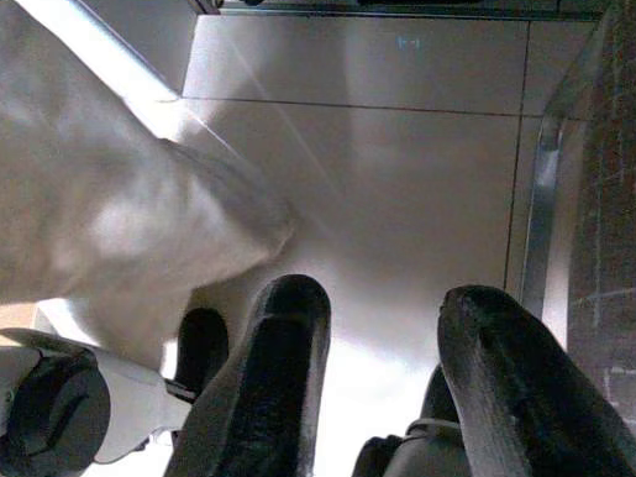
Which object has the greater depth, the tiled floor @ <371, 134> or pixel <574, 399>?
tiled floor @ <371, 134>

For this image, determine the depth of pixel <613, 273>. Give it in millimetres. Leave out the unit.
186

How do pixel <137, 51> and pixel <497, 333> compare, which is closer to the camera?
pixel <497, 333>

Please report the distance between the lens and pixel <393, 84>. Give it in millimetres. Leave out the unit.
665

